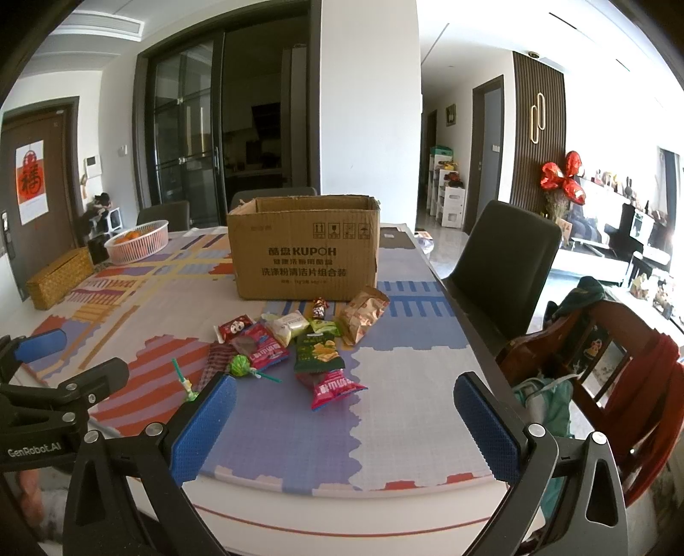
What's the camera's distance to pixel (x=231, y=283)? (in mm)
Depth: 488 millimeters.

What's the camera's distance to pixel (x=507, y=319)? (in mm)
Depth: 673 millimeters.

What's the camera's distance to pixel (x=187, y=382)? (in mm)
Depth: 216 millimeters.

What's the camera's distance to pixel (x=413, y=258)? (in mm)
Depth: 589 millimeters.

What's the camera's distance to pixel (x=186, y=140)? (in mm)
Depth: 1453 millimeters.

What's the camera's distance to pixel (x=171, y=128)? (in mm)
Depth: 1389 millimeters.

